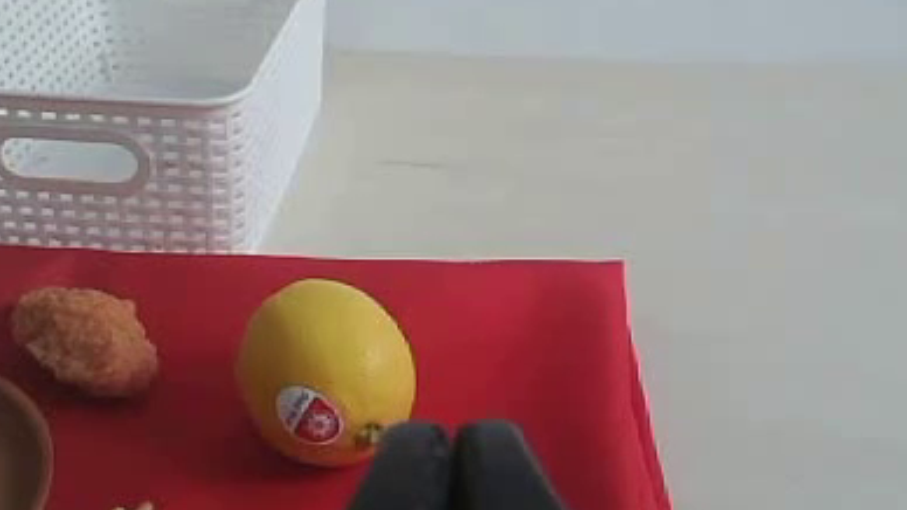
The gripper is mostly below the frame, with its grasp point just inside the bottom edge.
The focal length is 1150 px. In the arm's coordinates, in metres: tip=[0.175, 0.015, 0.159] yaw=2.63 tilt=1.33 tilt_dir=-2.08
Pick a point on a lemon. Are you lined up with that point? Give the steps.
Lemon: pixel (323, 373)
Spot straight below the gripper: below the image
Error right in the image ≈ -0.037 m
Error up in the image ≈ 0.187 m
Image right, in the arm's axes = (cos(yaw), sin(yaw)) = (cos(2.63), sin(2.63)) = (-0.872, 0.490)
Image up, in the arm's axes = (-sin(yaw), cos(yaw)) = (-0.490, -0.872)
Move = error right * image right + error up * image up = -0.037 * (-0.872, 0.490) + 0.187 * (-0.490, -0.872) = (-0.059, -0.181) m
Target = tip + move = (0.175, 0.015) + (-0.059, -0.181) = (0.116, -0.166) m
Distance to move = sqrt((-0.059)^2 + (-0.181)^2) = 0.190 m
Lined up (within 0.02 m)? 0.190 >= 0.02, so no
